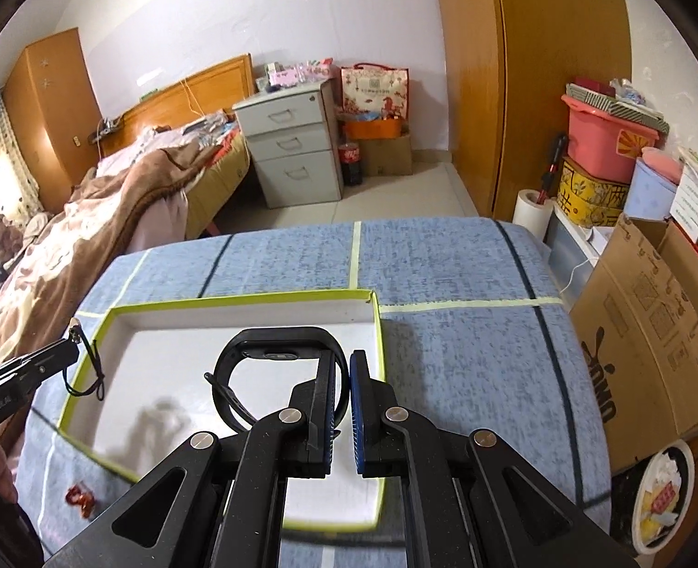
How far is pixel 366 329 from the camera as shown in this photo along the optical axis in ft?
0.687

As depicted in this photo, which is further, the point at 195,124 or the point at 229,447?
the point at 195,124

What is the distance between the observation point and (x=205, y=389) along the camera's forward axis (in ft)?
0.609

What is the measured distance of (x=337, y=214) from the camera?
1.261 meters

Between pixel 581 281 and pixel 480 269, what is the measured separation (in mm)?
611

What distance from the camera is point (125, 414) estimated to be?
17.0 centimetres

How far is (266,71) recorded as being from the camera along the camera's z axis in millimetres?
1224

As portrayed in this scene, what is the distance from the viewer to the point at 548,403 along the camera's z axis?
0.143 meters

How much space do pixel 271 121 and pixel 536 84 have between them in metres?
1.014

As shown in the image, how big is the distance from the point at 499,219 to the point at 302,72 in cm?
114.3

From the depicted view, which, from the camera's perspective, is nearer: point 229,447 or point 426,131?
point 229,447

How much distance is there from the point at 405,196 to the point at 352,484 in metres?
1.318

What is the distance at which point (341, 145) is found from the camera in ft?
4.216

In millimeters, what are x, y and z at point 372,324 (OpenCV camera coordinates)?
(18, 31, 212)

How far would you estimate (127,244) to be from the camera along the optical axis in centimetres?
55.8

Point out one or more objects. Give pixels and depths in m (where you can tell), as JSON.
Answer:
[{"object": "small trinket", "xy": [80, 494]}, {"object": "black wristband", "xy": [267, 348], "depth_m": 0.126}]

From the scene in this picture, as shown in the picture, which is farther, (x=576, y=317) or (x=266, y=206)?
(x=266, y=206)

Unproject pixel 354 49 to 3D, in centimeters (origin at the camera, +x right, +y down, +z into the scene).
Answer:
(4.2, -124.2, 112.4)
